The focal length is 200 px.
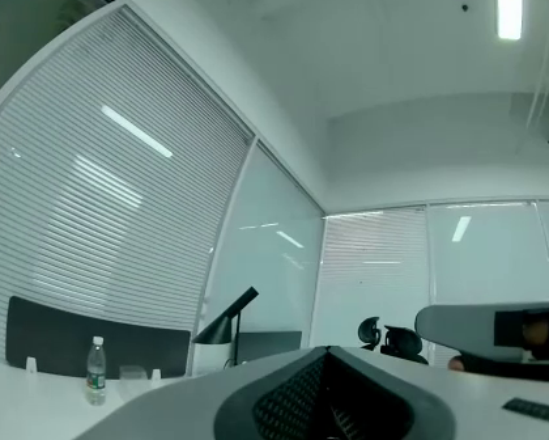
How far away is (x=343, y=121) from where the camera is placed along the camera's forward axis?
2680 millimetres

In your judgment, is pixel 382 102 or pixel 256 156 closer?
pixel 256 156

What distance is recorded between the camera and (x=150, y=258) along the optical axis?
2.905 feet

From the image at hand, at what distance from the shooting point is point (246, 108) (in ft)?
4.83

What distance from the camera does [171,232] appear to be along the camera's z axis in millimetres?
990

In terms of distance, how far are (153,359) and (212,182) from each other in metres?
0.98

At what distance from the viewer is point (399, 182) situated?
6.009 feet

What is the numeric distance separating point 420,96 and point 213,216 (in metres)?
2.68

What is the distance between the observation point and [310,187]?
206.5 cm

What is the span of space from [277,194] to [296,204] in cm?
26.7

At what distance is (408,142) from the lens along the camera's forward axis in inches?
75.96

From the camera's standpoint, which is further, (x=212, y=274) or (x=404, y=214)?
(x=404, y=214)

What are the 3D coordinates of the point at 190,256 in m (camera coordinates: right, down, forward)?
(-0.455, 0.181, 1.045)

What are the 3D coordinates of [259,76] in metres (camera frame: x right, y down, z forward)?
(-0.179, -1.249, 1.607)

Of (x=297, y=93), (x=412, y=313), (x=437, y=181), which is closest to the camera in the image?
(x=412, y=313)

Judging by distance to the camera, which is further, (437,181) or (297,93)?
(297,93)

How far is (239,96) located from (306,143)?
91.1 cm

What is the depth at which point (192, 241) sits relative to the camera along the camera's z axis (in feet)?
3.51

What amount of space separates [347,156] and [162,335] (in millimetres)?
2525

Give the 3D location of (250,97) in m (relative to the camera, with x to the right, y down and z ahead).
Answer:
(-0.222, -0.971, 1.514)

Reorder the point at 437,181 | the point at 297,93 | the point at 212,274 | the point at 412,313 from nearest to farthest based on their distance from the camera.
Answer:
the point at 212,274
the point at 412,313
the point at 437,181
the point at 297,93

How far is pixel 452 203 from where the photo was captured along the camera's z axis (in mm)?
1411

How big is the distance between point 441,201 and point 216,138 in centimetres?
198.3
